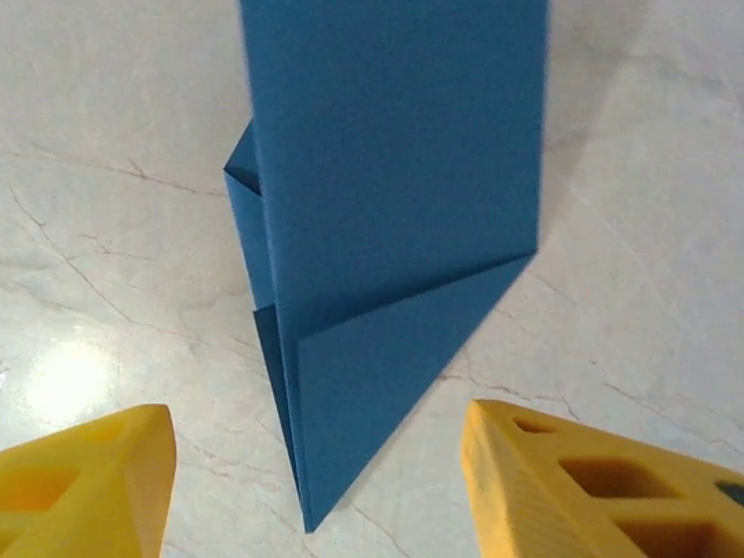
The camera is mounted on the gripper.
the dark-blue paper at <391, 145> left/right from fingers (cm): right by 2.2
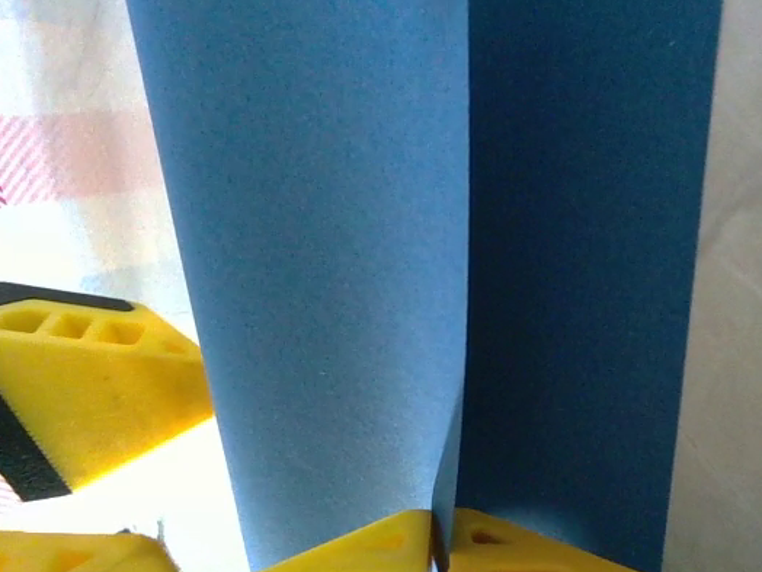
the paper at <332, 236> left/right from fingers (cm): left by 1.9
